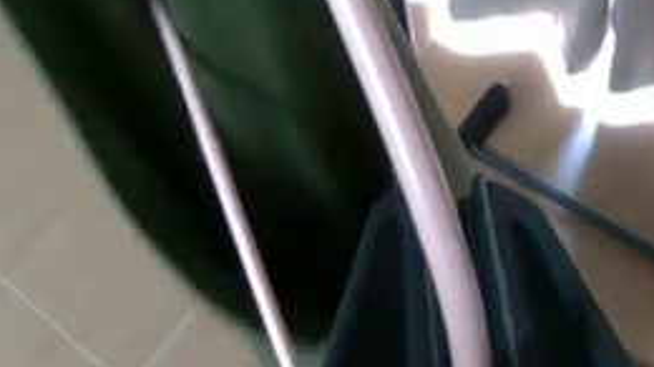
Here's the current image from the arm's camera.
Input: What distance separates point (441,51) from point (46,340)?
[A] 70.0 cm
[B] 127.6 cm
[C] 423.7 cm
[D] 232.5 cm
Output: [A] 70.0 cm
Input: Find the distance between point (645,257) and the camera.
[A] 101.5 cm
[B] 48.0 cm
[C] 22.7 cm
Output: [A] 101.5 cm
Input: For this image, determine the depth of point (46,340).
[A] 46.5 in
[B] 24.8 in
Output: [A] 46.5 in
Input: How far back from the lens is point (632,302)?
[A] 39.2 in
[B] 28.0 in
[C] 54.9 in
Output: [A] 39.2 in
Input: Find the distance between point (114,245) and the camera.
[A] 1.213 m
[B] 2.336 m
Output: [A] 1.213 m
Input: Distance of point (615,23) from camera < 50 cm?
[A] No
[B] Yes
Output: [A] No
